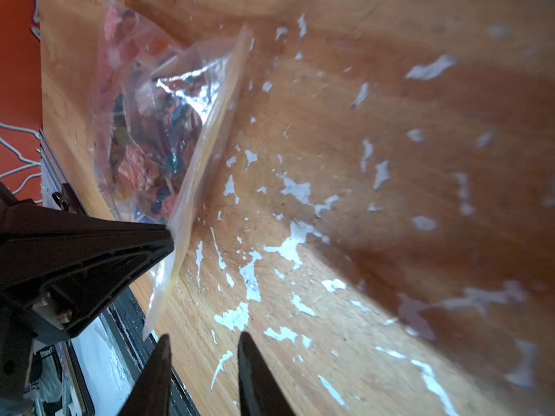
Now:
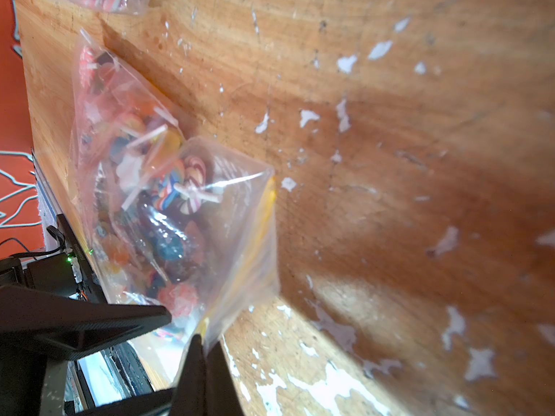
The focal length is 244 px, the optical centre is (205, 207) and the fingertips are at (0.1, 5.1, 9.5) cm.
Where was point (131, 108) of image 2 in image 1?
[147, 48]
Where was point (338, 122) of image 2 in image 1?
[299, 31]
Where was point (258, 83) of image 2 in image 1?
[247, 15]
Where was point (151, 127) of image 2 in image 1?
[164, 59]
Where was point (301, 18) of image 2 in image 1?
out of view
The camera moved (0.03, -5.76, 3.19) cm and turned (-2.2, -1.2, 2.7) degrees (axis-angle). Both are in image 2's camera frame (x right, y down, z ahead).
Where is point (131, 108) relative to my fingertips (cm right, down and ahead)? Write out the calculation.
Match in image 1: (147, 48)
Lens distortion: small, but non-square pixels can throw off triangulation
Estimated depth ≈ 14.2 cm
Right of the camera ≈ -4.3 cm
Down from the camera ≈ -5.4 cm
Offset = (right, down, depth) - fingertips = (-4.3, -5.4, 14.2) - (0.1, 5.1, 9.5) = (-4.4, -10.5, 4.7) cm
Between the fingers? no
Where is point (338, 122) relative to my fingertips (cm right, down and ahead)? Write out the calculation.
Match in image 1: (299, 31)
Lens distortion: small, but non-square pixels can throw off triangulation
Estimated depth ≈ 7.7 cm
Right of the camera ≈ 4.2 cm
Down from the camera ≈ -2.5 cm
Offset = (right, down, depth) - fingertips = (4.2, -2.5, 7.7) - (0.1, 5.1, 9.5) = (4.1, -7.6, -1.8) cm
Between the fingers? no
